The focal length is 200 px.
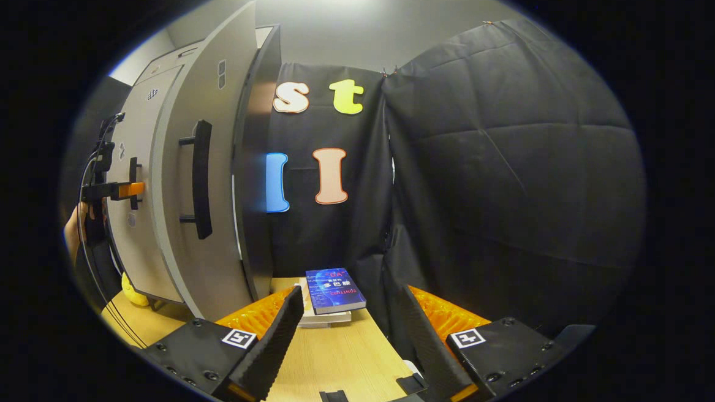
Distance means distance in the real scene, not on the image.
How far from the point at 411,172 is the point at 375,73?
2.587 feet

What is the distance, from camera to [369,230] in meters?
1.028

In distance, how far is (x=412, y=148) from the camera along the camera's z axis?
0.846 meters

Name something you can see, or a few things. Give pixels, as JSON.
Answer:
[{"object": "wooden floor", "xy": [333, 361]}]

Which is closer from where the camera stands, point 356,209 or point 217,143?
point 217,143

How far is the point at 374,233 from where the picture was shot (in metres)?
1.028

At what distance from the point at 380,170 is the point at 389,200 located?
0.603 feet

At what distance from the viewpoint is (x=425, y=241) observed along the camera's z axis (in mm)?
797

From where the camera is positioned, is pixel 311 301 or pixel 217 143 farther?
pixel 311 301

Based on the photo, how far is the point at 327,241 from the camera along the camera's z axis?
38.63 inches

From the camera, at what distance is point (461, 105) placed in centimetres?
54.9

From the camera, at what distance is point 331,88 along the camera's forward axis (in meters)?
0.938

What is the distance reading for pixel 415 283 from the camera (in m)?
0.852

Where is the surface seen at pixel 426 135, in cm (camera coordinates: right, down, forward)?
(28.2, -30.5, 73.7)

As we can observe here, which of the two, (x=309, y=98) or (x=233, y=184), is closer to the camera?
(x=233, y=184)

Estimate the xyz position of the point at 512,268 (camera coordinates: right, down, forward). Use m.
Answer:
(0.459, 0.218, 0.415)

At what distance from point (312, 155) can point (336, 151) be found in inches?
4.89

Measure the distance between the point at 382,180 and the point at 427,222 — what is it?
0.363 meters
